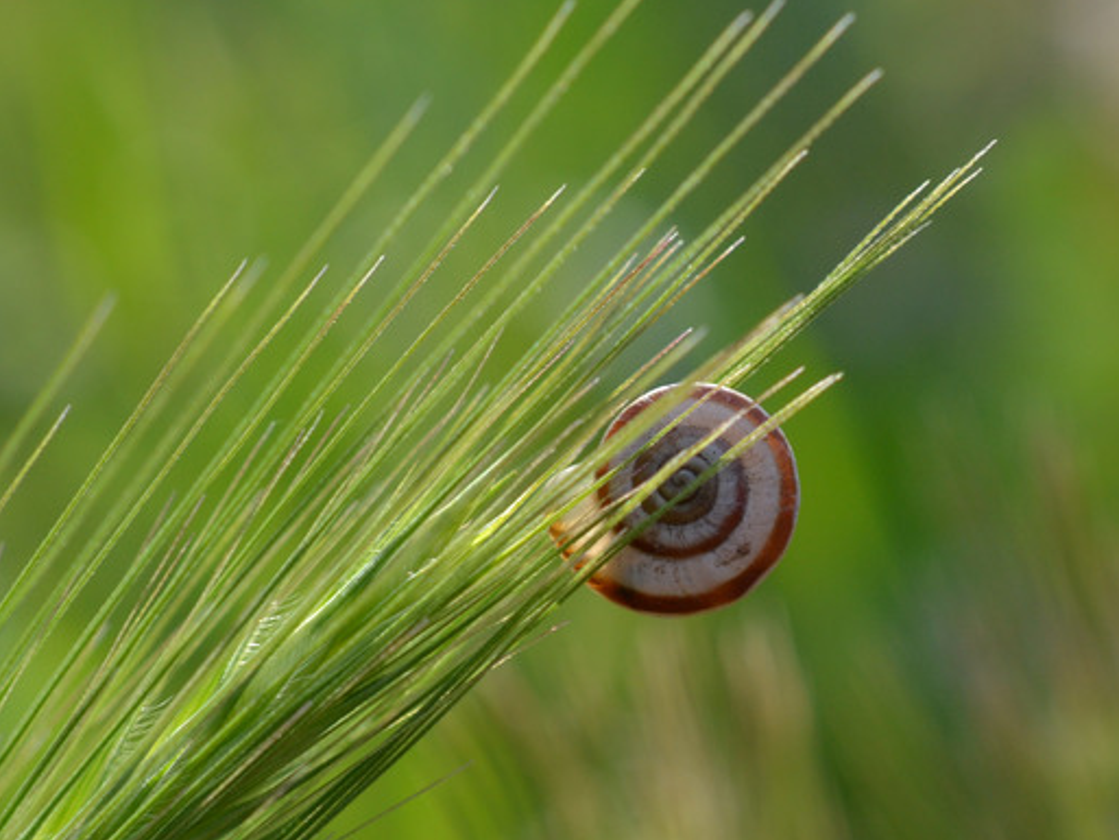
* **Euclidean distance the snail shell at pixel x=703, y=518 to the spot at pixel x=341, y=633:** 2.0 cm
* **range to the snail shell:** 13.5 cm
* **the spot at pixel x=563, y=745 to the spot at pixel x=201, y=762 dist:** 5.8 cm
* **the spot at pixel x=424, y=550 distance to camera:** 13.1 cm
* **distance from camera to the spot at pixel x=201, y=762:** 13.0 cm
